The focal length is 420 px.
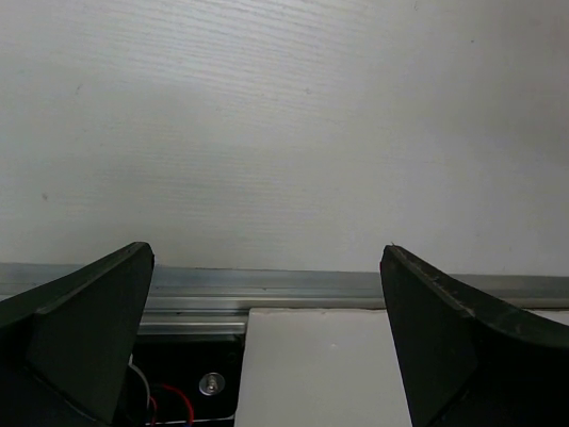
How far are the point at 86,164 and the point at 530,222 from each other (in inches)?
14.03

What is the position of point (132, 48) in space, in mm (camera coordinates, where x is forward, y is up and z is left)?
(252, 101, 93)

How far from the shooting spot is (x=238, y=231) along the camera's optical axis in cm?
30.1

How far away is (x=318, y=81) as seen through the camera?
0.286 meters

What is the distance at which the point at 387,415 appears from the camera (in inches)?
14.49

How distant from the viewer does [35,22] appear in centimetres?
23.6

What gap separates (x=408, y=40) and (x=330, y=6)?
2.45 inches

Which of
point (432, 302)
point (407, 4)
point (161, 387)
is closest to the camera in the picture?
point (432, 302)

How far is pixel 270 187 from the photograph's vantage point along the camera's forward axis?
0.298 meters

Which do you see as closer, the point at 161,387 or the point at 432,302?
the point at 432,302

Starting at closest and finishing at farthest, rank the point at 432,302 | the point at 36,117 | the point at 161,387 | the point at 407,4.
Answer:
1. the point at 432,302
2. the point at 36,117
3. the point at 407,4
4. the point at 161,387

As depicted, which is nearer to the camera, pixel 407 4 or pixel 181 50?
pixel 181 50

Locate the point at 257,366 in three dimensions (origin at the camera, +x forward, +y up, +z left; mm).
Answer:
(326, -119, 21)

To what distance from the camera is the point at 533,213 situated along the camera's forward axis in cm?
36.2

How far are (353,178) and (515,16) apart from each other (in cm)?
17.1

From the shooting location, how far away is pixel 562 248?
0.381 metres

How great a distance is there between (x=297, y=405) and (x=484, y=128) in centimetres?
26.7

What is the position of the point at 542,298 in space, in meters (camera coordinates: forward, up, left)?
(0.391, -0.080, -0.242)

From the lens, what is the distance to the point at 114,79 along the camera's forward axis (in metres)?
0.254

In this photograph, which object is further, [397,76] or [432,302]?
[397,76]

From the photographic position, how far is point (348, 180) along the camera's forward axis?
31.1 centimetres

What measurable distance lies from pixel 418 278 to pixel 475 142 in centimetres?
25.8

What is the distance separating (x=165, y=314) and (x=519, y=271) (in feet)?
1.007
